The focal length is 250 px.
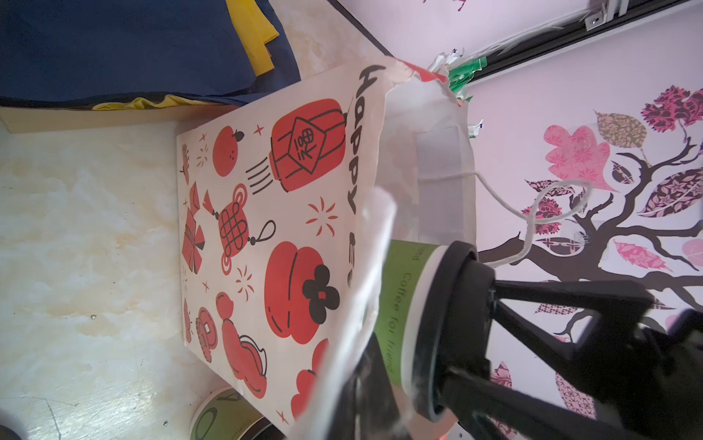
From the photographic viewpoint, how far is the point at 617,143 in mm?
527

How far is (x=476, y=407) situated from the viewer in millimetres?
100

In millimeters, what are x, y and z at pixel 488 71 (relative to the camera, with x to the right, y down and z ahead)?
(374, -362, 692)

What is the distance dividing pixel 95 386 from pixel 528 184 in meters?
0.814

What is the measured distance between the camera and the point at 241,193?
0.562ft

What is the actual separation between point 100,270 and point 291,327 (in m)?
0.212

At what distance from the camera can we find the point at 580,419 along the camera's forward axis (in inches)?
3.20

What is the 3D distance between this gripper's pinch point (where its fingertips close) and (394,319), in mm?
33

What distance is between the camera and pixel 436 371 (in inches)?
4.31

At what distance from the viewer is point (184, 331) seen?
0.825ft

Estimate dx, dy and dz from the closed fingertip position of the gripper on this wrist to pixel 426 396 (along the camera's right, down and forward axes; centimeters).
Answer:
(3.2, 2.7, 1.5)

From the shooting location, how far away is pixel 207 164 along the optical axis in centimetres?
21.0

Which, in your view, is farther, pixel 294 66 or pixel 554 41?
pixel 554 41

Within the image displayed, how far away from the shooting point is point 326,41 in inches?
17.71

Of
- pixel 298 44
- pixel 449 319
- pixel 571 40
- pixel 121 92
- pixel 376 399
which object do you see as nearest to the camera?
pixel 376 399

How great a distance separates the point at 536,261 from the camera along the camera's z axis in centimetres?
60.8

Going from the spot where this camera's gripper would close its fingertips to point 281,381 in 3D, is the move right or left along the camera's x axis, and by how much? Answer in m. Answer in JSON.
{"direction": "left", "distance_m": 0.041}

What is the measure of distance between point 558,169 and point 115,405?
83.6cm

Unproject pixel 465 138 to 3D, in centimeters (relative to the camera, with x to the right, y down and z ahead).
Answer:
(9.0, -5.4, 20.2)

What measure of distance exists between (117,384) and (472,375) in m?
0.306

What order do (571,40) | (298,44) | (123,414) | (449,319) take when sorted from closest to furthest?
(449,319) → (123,414) → (298,44) → (571,40)

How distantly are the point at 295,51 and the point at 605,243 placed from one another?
719 millimetres

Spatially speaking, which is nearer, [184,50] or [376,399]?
[376,399]

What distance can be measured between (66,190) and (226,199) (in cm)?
14.9

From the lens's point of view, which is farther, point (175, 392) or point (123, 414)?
point (175, 392)

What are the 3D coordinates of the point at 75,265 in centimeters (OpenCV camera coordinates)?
(-23.9, 4.5, 20.9)

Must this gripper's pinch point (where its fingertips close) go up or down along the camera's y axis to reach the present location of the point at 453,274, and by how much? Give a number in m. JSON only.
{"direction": "up", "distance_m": 0.021}
